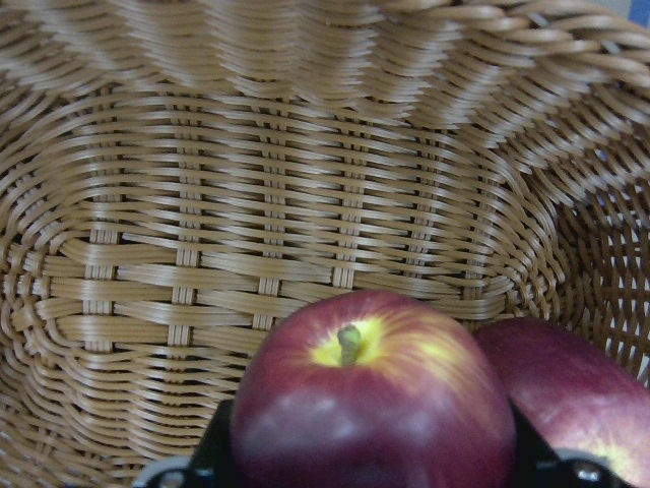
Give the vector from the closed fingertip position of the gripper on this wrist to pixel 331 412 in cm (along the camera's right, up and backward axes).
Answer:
(-1.1, 1.8, 5.0)

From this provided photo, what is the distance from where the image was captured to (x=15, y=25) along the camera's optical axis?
0.452 feet

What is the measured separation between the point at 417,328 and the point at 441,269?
3.43 inches

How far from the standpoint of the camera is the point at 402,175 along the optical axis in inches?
7.98

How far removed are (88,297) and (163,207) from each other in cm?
4.7

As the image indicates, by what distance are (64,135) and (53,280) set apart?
5.8 centimetres

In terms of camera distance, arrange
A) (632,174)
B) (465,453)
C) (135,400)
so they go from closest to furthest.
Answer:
(465,453), (632,174), (135,400)

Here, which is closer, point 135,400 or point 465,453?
point 465,453

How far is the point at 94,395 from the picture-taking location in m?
0.199

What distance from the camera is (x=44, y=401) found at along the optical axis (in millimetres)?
200

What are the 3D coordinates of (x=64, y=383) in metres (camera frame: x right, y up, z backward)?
(-0.112, -0.059, -0.200)

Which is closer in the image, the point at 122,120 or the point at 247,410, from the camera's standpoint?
the point at 247,410

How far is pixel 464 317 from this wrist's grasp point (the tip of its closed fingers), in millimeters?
80

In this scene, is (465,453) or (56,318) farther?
(56,318)

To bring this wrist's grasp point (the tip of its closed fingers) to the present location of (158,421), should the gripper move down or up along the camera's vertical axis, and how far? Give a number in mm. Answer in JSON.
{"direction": "down", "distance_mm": 20}

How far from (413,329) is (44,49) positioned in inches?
5.68

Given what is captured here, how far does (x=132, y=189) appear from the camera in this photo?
186 mm

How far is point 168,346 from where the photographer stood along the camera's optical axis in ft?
0.659

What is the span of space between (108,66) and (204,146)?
43 millimetres

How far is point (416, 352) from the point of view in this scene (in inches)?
4.81

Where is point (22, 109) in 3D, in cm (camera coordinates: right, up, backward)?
(-11.0, 4.9, -17.0)

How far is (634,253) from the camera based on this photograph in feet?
0.666

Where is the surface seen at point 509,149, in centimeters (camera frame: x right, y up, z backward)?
(7.8, 4.0, -20.3)

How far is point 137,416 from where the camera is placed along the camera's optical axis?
0.208m

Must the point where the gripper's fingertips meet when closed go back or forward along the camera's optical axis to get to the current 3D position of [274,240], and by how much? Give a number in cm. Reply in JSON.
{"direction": "forward", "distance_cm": 3.9}

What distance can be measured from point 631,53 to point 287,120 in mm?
118

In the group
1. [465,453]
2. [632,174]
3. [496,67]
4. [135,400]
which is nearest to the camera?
[465,453]
